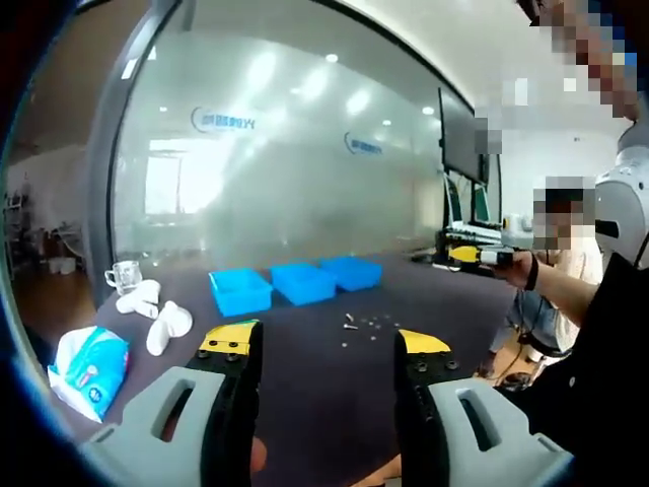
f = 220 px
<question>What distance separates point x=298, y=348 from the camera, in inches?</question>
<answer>Around 12.0 in.</answer>
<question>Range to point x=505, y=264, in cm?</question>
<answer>Roughly 31.1 cm from the viewpoint.</answer>
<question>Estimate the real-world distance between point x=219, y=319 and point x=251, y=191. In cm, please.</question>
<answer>Roughly 47.1 cm in a straight line.</answer>
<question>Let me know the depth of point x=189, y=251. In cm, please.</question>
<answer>It's roughly 60.1 cm from the lens.</answer>
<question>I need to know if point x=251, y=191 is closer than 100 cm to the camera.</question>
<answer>yes</answer>
